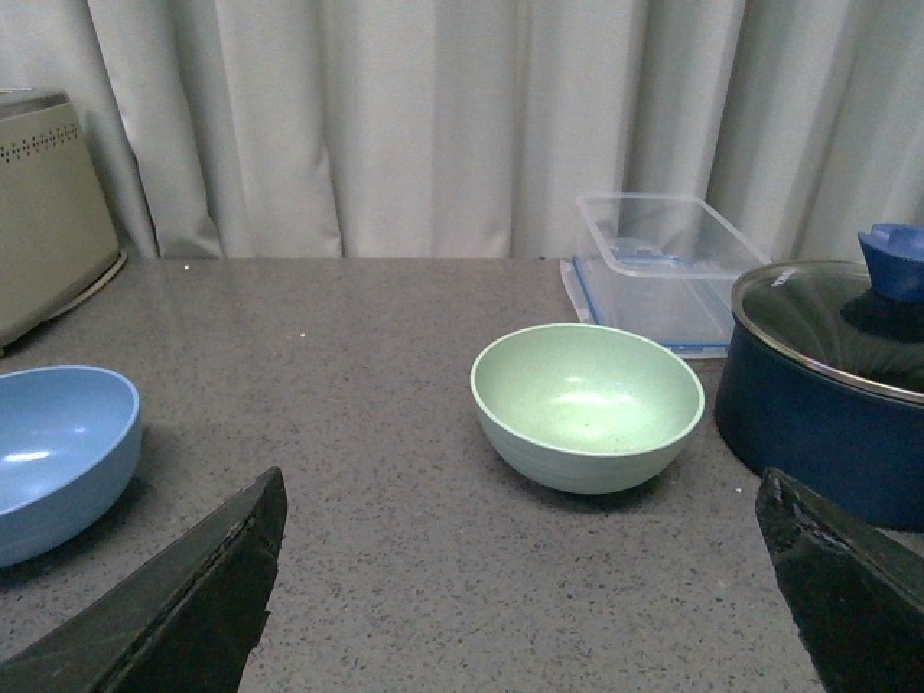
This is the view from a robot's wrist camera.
Question: fingertips to the blue bowl @ (x=68, y=417) under 20 centimeters?
Answer: nope

Question: fingertips to the dark blue pot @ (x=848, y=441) under 11 centimeters?
Answer: nope

Question: fingertips to the green bowl @ (x=588, y=407) under 22 centimeters?
Answer: nope

